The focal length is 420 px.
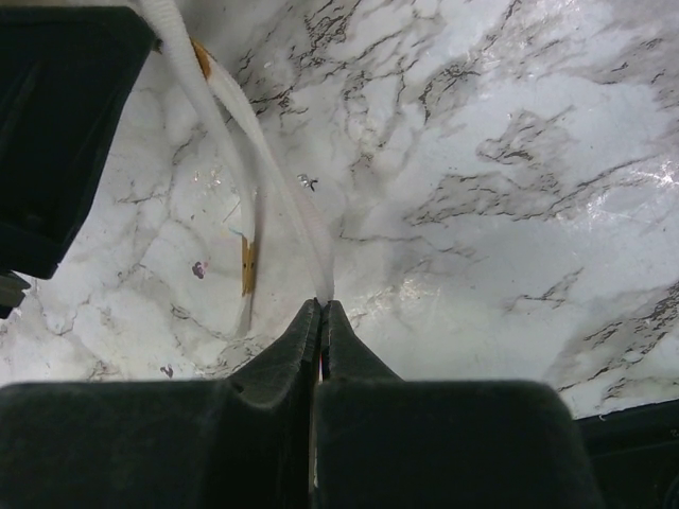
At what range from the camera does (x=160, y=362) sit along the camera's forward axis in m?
0.264

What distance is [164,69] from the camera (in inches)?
8.02

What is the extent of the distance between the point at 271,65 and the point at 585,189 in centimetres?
14.2

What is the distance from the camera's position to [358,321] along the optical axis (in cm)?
20.8

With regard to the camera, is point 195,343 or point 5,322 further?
point 5,322

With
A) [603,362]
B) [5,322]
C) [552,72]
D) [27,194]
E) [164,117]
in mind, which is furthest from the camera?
[5,322]

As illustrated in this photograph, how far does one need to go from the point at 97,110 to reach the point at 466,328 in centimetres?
16.5

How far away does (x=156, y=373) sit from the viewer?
0.268m

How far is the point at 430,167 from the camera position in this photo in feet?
0.576

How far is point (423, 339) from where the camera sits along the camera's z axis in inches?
7.83

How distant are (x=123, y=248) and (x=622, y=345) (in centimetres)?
26.2

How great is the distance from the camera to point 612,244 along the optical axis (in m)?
0.161

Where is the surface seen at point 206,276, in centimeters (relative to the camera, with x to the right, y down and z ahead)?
(-7.6, 1.0, 23.2)

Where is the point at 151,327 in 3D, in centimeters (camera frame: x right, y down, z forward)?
(-12.0, 4.3, 25.8)

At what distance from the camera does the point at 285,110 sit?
0.622 ft

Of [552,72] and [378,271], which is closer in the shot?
[552,72]

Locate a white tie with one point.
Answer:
(279, 176)

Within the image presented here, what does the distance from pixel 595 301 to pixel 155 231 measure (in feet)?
0.730
